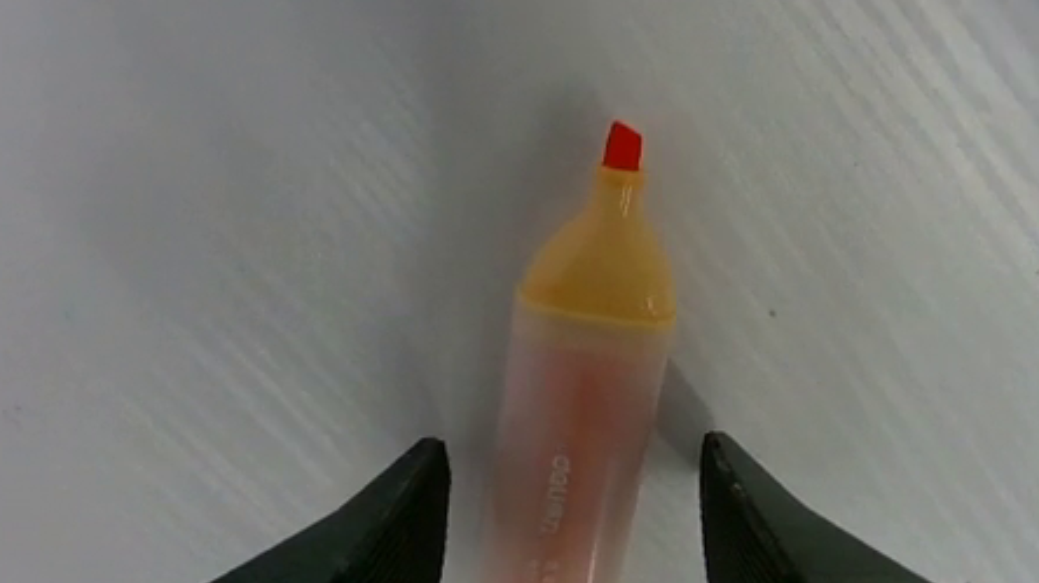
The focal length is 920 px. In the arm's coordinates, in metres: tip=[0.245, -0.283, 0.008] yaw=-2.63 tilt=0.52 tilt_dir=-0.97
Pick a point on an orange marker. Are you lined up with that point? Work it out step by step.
Orange marker: pixel (593, 321)
Spot straight below the gripper: (566, 453)
Error right in the picture ≈ 0.005 m
Error up in the picture ≈ 0.025 m
Picture right, in the arm's axes = (cos(yaw), sin(yaw)) = (cos(-2.63), sin(-2.63)) = (-0.872, -0.490)
Picture up, in the arm's axes = (-sin(yaw), cos(yaw)) = (0.490, -0.872)
Move = error right * picture right + error up * picture up = 0.005 * (-0.872, -0.490) + 0.025 * (0.490, -0.872) = (0.008, -0.024) m
New position = tip + move = (0.245, -0.283) + (0.008, -0.024) = (0.253, -0.307) m
Length of the move = sqrt(0.008^2 + (-0.024)^2) = 0.025 m
Lined up (within 0.02 m)? 0.025 >= 0.02, so no
